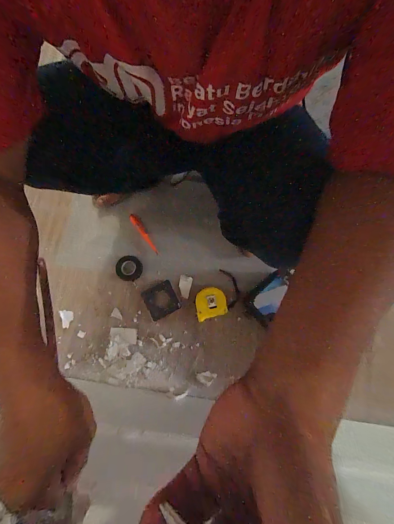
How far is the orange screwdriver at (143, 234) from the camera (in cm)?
63.1
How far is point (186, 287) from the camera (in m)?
0.611
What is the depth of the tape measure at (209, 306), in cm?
58.5
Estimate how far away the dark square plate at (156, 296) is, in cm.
60.8
